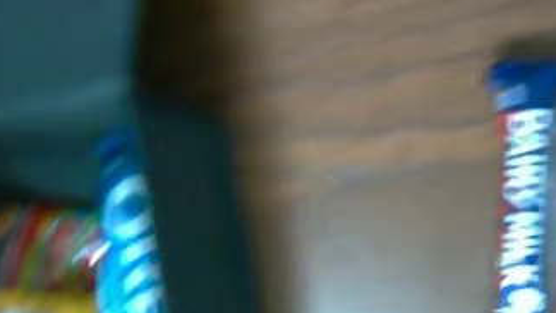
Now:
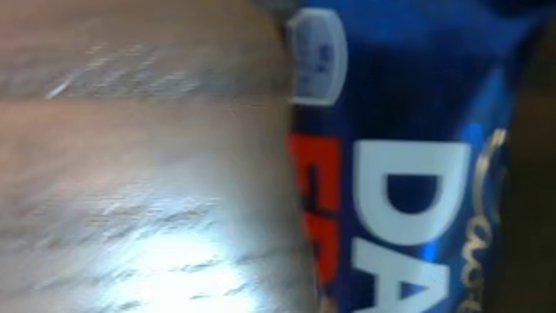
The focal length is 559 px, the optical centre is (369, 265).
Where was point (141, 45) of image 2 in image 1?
[441, 116]
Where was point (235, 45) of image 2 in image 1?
[467, 115]
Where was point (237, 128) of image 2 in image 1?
[466, 138]
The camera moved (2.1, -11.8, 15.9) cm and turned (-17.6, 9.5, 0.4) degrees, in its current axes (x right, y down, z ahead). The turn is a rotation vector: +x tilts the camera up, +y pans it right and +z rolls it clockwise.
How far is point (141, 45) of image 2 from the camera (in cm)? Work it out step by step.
Match in image 1: (441, 116)
Lens distortion: small
Without the rotation = (441, 116) rotated by (17.6, -9.5, -0.4) degrees = (349, -90)
Disparity in x = 349 - 141 = 208 px
Pixels from centre = 349 - 369 = -20 px
Depth = (focal length · move right - pixels from centre · move ahead) / disparity = (559 · 2.1 - (-20) · 15.9) / 208 = (1173.9 - (-318)) / 208 = 1491.9 / 208 = 7.2 cm
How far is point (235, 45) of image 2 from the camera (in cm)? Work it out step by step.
Match in image 1: (467, 115)
Lens distortion: small
Without the rotation = (467, 115) rotated by (17.6, -9.5, -0.4) degrees = (378, -89)
Disparity in x = 378 - 235 = 143 px
Pixels from centre = 378 - 369 = 9 px
Depth = (focal length · move right - pixels from centre · move ahead) / disparity = (559 · 2.1 - 9 · 15.9) / 143 = (1173.9 - 143.1) / 143 = 1030.8 / 143 = 7.2 cm
